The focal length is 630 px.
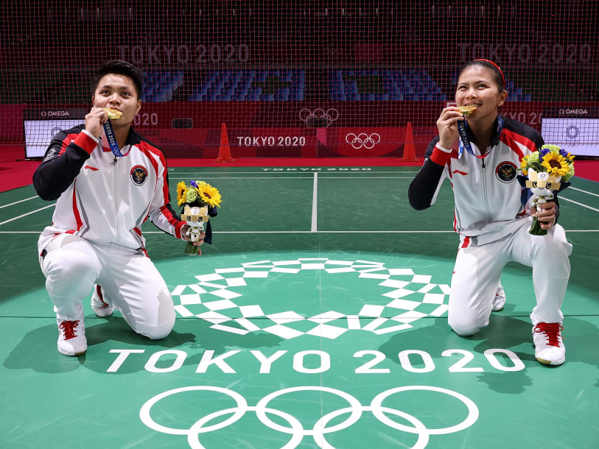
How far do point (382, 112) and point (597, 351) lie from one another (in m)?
21.9

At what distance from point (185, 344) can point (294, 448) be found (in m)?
1.54

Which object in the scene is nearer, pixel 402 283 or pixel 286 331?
pixel 286 331

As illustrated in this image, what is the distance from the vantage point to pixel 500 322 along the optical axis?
454 cm

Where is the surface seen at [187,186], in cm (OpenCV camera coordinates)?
(-75, -25, 428)

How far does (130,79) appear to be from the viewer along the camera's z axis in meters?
4.13

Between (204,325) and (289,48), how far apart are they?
2539cm

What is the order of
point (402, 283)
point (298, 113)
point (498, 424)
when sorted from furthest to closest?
1. point (298, 113)
2. point (402, 283)
3. point (498, 424)

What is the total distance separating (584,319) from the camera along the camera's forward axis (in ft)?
15.2

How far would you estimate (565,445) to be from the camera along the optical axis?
2835mm

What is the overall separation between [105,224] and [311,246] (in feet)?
10.9

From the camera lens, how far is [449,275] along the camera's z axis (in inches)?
232

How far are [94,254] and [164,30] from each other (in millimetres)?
26967

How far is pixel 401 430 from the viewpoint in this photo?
3.01m

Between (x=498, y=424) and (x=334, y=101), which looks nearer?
(x=498, y=424)

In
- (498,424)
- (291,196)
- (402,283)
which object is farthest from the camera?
(291,196)

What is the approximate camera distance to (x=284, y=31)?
1134 inches

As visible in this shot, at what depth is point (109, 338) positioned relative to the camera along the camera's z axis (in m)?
4.31

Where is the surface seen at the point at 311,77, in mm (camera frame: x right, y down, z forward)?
(535, -6619, 28559)

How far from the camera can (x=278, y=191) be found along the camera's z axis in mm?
12054

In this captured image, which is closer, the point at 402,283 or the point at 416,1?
the point at 402,283

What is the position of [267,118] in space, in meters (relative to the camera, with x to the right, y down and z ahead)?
(-1.26, -4.25, 25.39)

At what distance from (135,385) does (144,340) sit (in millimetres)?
747
